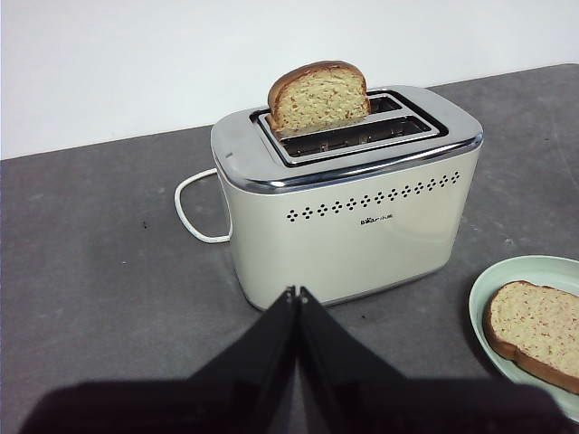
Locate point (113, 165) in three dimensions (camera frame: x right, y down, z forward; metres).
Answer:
(-0.310, -0.089, 0.699)

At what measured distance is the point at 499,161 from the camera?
0.663 meters

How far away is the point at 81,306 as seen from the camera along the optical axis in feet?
1.529

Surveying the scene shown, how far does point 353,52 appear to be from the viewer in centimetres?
81.5

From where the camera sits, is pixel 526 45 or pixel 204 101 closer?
pixel 204 101

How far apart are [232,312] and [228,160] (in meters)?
0.181

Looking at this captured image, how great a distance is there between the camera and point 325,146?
389mm

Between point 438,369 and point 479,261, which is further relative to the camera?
point 479,261

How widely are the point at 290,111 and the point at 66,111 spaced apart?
0.510 meters

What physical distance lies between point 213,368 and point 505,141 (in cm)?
74.5

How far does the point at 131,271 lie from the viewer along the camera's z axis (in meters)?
0.505

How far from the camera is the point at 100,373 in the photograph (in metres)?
0.402

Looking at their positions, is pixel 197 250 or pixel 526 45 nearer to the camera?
pixel 197 250

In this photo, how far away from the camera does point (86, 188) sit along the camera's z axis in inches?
25.54

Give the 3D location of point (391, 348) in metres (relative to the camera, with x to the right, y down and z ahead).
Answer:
(0.094, 0.131, 0.410)

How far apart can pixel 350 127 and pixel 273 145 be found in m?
0.079

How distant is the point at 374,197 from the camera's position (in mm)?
356

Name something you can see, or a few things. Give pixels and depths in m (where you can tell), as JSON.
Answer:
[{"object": "toaster", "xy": [353, 217], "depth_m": 0.363}, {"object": "table", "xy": [109, 271], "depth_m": 0.507}, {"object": "white cord", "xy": [187, 223]}]
